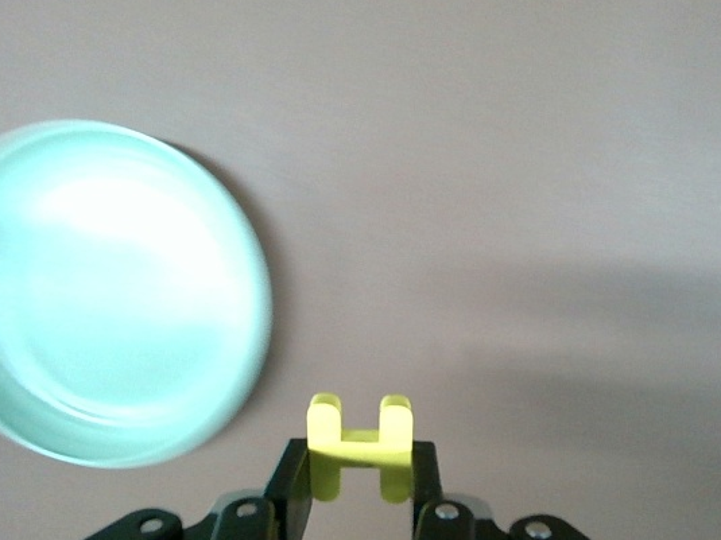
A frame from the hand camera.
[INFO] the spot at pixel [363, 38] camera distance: 12.0 in
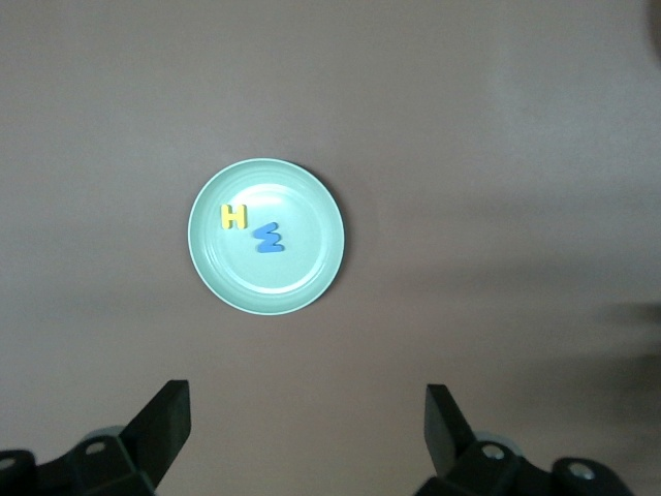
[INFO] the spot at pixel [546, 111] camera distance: 18.9 in
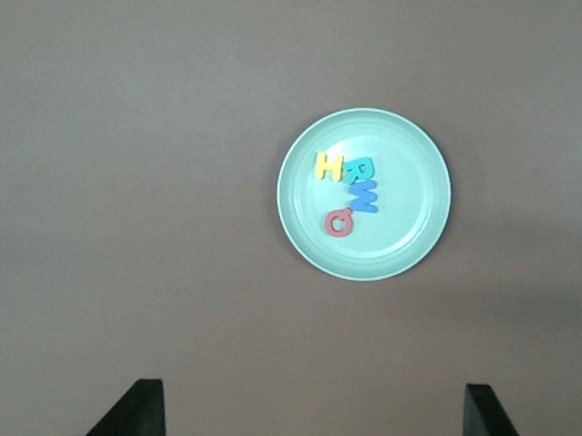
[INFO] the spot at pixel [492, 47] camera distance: 22.1 in
